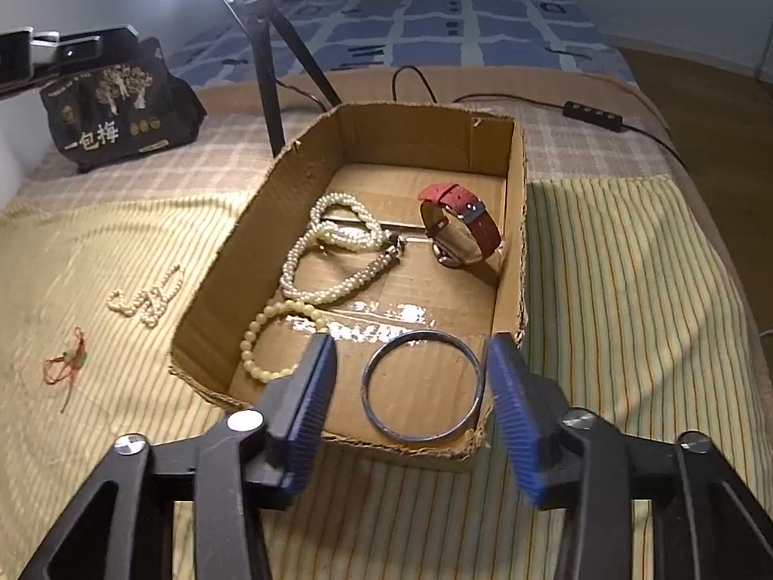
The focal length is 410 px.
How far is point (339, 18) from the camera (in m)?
0.782
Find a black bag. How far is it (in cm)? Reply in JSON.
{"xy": [111, 114], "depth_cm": 40.7}
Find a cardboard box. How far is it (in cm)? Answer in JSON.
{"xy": [374, 152], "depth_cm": 36.7}
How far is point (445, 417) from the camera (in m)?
0.211
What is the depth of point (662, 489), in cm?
6.0
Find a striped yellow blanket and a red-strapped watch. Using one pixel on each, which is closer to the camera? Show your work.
Striped yellow blanket: at (385, 559), depth ≈ 16.3 cm
Red-strapped watch: at (440, 200), depth ≈ 25.1 cm
Comparison: 16.3 < 25.1
Closer: striped yellow blanket
